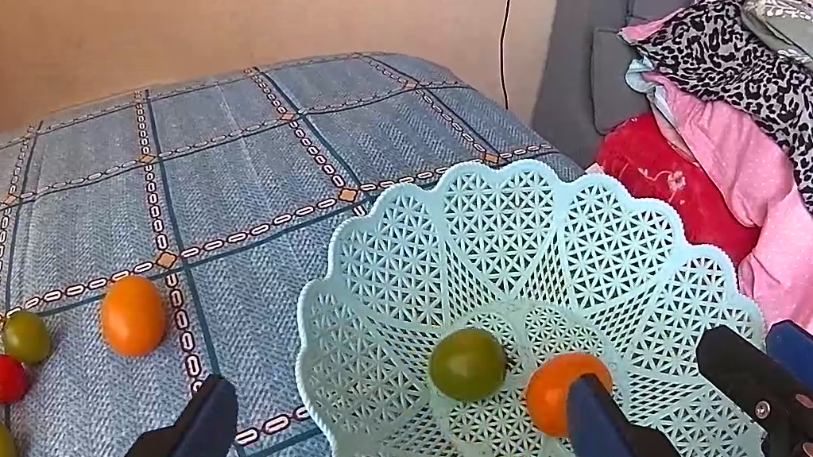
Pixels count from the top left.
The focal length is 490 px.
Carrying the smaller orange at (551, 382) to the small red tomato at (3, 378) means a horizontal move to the left in the frame.
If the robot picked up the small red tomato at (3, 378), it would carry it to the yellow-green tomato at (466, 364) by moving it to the right in the frame.
